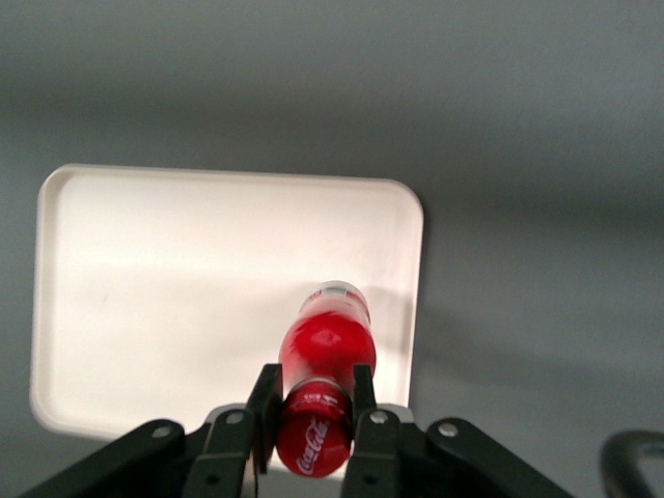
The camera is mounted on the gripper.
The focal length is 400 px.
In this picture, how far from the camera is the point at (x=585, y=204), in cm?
about 33.5 cm
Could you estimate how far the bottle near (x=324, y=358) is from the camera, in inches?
about 7.1 in
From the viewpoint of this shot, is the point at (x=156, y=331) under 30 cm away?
no
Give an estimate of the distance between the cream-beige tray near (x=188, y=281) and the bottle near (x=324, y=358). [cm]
about 24.8 cm
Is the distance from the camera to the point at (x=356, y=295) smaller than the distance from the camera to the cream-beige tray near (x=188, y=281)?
yes
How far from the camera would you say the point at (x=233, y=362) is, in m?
about 0.380 m
